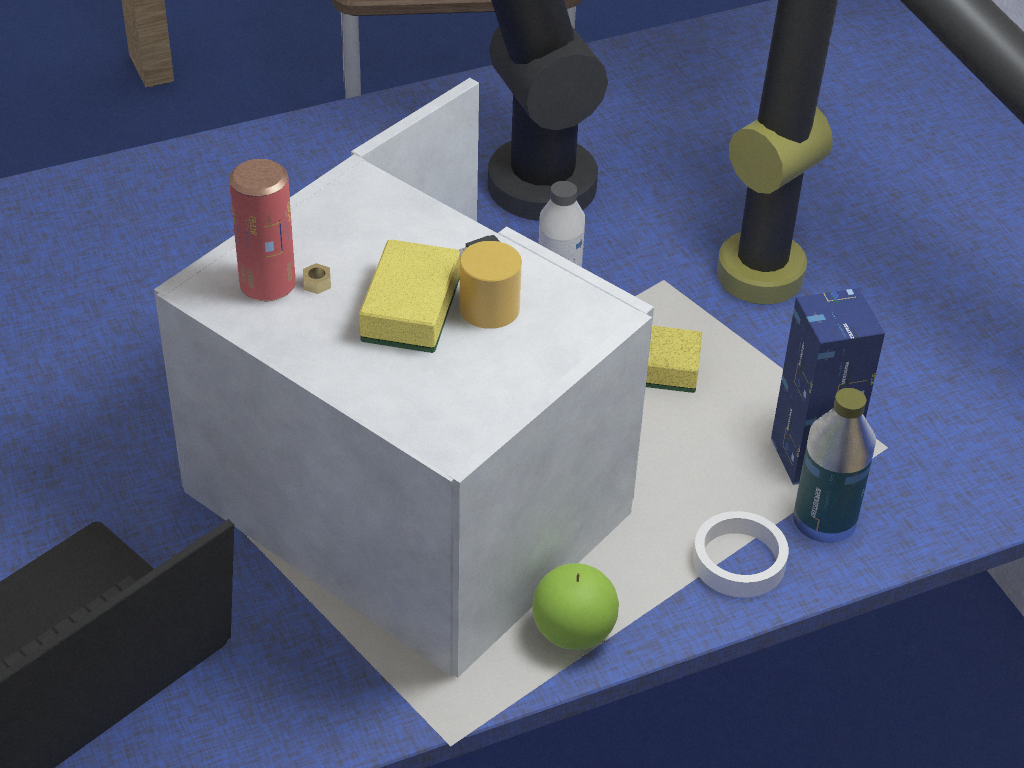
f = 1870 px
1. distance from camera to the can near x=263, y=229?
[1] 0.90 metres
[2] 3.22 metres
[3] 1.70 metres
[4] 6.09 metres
3
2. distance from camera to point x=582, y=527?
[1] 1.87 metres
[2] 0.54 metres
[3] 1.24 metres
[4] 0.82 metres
1
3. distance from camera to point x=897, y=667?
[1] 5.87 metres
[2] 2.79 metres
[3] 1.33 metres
2
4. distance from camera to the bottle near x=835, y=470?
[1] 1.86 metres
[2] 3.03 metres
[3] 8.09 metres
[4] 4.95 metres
1
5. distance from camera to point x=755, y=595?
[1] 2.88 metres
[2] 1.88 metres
2
